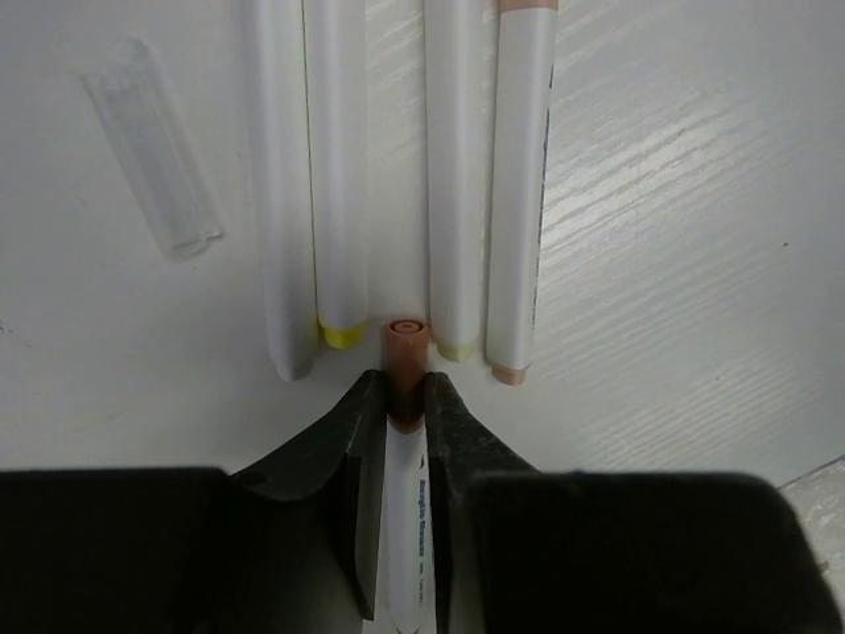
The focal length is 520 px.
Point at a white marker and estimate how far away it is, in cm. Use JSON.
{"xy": [526, 20], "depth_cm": 11.1}
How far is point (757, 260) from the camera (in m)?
0.148
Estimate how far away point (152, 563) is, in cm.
3.1
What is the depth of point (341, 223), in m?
0.127
